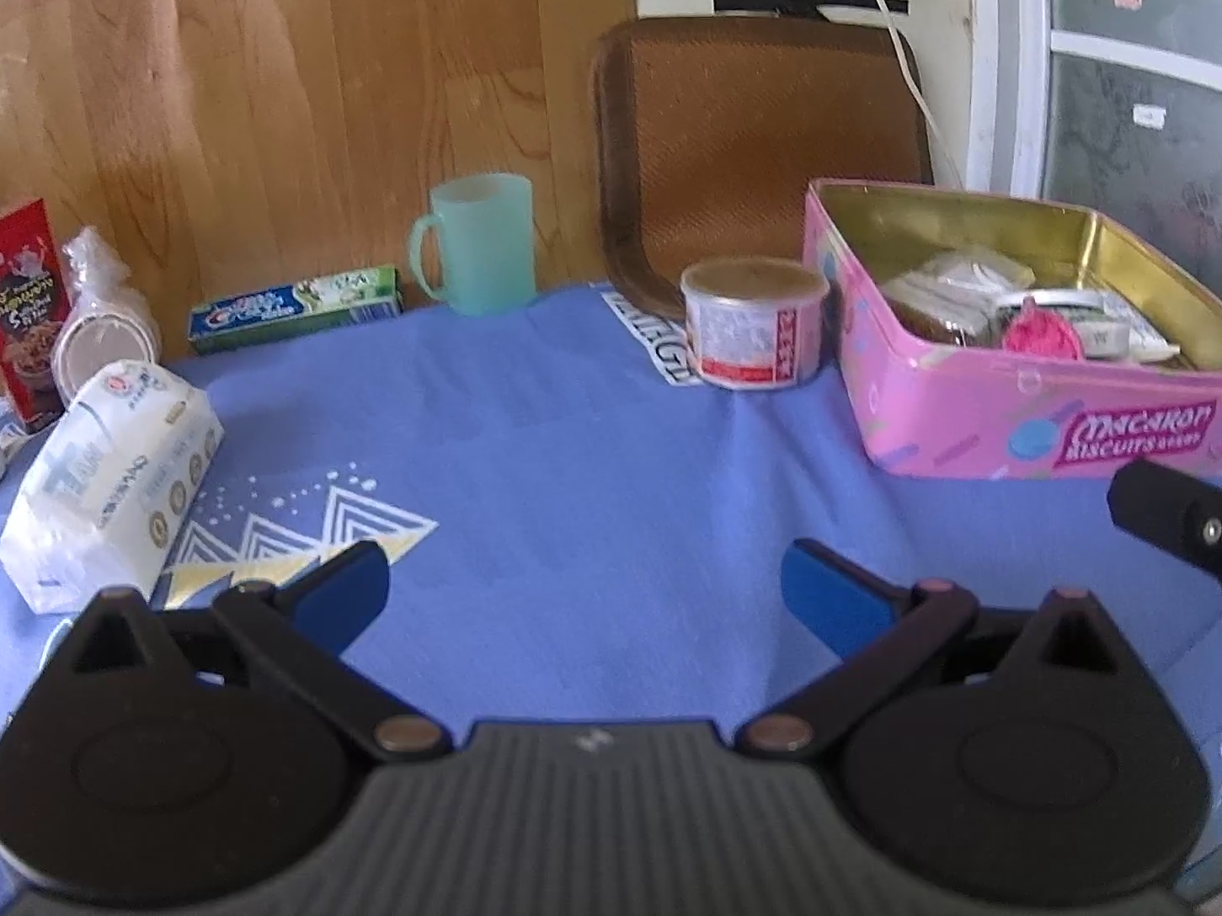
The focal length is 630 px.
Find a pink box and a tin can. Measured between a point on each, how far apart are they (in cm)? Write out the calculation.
Pink box: pixel (946, 412), depth ~ 24.3 cm
Tin can: pixel (754, 313), depth ~ 31.5 cm
Gap across the image ~ 8.6 cm
Depth gap = 31.5 - 24.3 = 7.2 cm
Straight-line distance = sqrt(gap across the image**2 + depth gap**2) = sqrt(8.6**2 + 7.2**2) = 11.2 cm
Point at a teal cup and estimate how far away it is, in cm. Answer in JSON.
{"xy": [482, 215], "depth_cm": 43.7}
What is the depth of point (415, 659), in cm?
20.1
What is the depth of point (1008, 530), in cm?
22.8
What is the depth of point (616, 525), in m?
0.256
